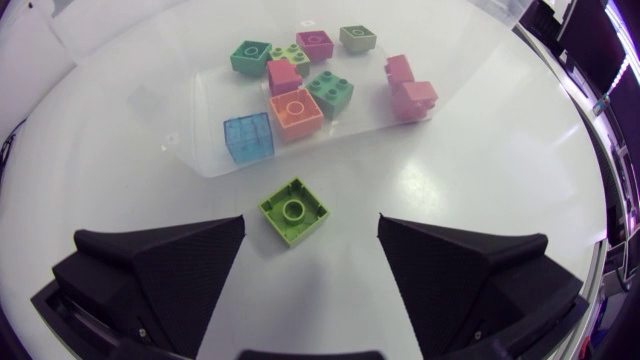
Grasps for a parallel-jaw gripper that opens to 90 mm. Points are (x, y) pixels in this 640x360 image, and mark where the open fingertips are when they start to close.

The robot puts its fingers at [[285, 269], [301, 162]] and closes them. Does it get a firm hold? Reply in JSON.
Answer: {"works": false, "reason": "blocked"}

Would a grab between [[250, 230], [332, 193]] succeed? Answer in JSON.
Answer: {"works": true}

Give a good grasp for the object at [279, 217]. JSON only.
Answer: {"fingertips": [[239, 202], [350, 221]]}

